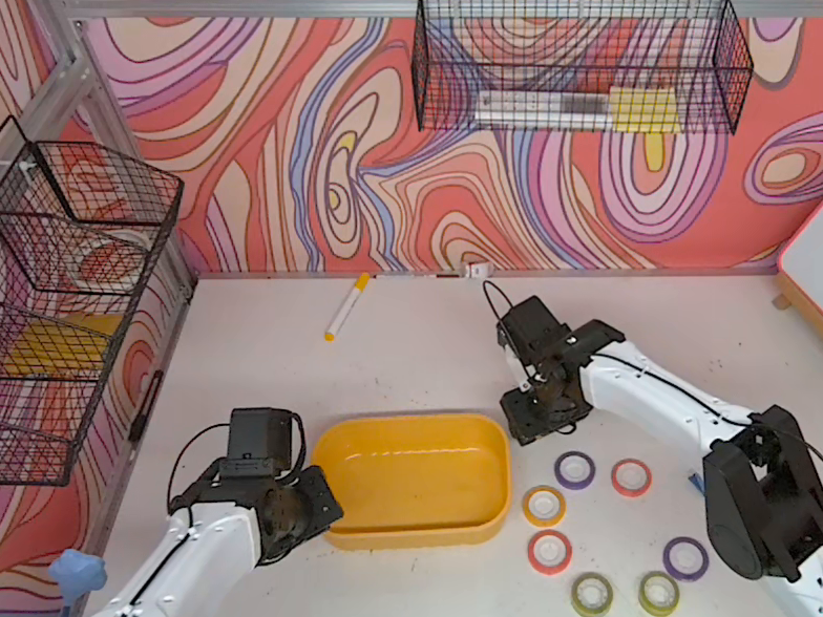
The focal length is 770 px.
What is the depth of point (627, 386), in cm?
73.2
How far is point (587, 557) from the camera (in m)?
0.929
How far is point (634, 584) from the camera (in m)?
0.902
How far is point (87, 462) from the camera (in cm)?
100.2
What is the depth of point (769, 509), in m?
0.653
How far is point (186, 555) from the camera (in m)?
0.545
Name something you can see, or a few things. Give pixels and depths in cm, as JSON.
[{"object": "blue cloth", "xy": [78, 574], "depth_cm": 67.0}, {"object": "yellow item in left basket", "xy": [63, 344], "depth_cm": 72.5}, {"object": "orange tape roll", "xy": [544, 505], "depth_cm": 97.2}]
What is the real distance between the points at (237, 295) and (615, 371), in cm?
73.0
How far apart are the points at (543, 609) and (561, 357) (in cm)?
30.9
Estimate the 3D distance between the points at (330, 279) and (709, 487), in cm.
79.3
